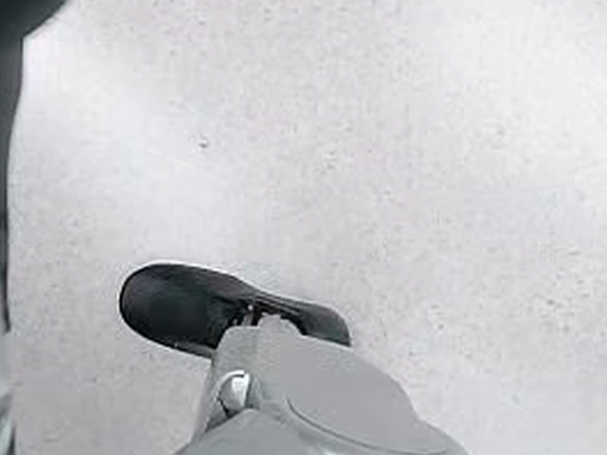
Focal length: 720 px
<question>Give the depth of pixel 83,348 relative to the camera. Tell me briefly.</question>
<answer>Roughly 0.600 m from the viewpoint.</answer>
<question>how far between pixel 523,3 and pixel 316,166
Tell me briefly.</question>
<answer>Straight line: 0.205 m.</answer>
<question>Pixel 426,157 is how far from the camera? Tell me briefly.</question>
<answer>Roughly 0.597 m from the viewpoint.</answer>
<question>Give the depth of pixel 21,244 relative to the camera. Tell me briefly.</question>
<answer>Maybe 0.604 m.</answer>
<question>Where along the depth axis is pixel 106,378, counting from the camera? Tell me briefly.</question>
<answer>It's roughly 0.599 m from the lens.</answer>
<question>Please report the distance between the lens and pixel 598,8. Tell me briefly.</question>
<answer>The camera is 0.594 m from pixel 598,8.</answer>
<question>Pixel 83,348 to pixel 598,8, how far? Tell me briefly.</question>
<answer>The distance is about 0.489 m.</answer>
